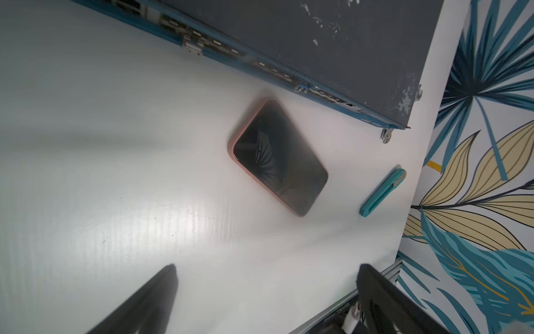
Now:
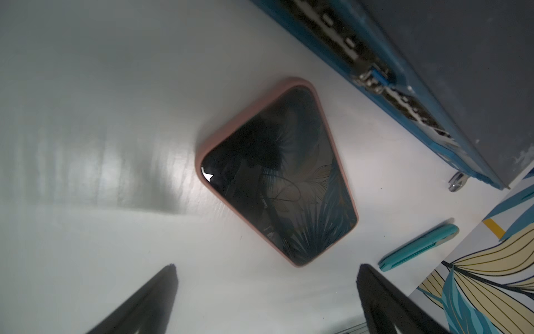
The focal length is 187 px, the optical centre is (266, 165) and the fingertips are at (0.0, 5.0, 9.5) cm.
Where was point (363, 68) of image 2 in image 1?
[295, 84]
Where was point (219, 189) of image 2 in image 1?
[244, 165]
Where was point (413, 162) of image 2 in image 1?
[350, 129]
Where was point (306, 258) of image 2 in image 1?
[304, 209]
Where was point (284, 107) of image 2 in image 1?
[266, 113]
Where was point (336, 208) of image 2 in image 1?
[312, 167]
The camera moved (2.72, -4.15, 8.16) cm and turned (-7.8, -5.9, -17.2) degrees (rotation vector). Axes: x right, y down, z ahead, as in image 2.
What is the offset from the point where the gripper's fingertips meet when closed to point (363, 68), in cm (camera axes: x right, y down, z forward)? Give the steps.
In image 1: (295, 84)
Lens distortion: small, but non-square pixels can throw off triangulation
Estimated depth ≈ 7.8 cm
Right of the camera ≈ 4.1 cm
Down from the camera ≈ -3.8 cm
Offset = (right, down, depth) − fingertips = (4.1, -3.8, 7.8) − (0.0, 5.0, 9.5) = (4.1, -8.8, -1.7) cm
Between the fingers? no
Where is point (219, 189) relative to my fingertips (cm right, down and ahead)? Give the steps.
In image 1: (244, 165)
Lens distortion: small
With the camera's turn undone = (244, 165) rotated by (7.8, 5.9, 17.2) degrees = (268, 136)
Shift in y = 136 − 189 = -53 px
Pixels from centre = 136 − 165 = -29 px
Depth = (focal length × move down − pixels from centre × move ahead) / shift = (187 × (-4.15) − (-29) × 8.16) / (-53) = (-776.05 − (-236.64)) / (-53) = -539.41 / (-53) = 10.2 cm
Right of the camera = (x − centre x) × depth / focal length = (219 − 266) × 10.2 / 187 = -2.6 cm
Down from the camera = (y − centre y) × depth / focal length = (189 − 165) × 10.2 / 187 = 1.3 cm
Offset = (right, down, depth) − fingertips = (-2.6, 1.3, 10.2) − (0.0, 5.0, 9.5) = (-2.6, -3.7, 0.7) cm
Between the fingers? no
